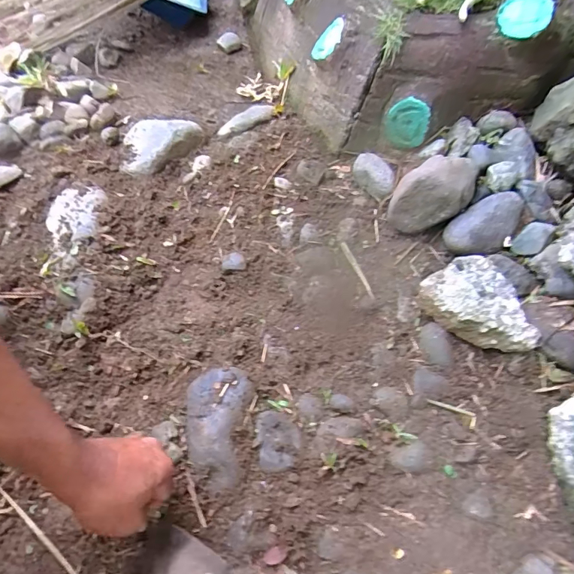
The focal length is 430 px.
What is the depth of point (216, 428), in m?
0.47
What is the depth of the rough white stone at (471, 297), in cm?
55.6
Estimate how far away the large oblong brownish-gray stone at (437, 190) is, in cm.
62.5
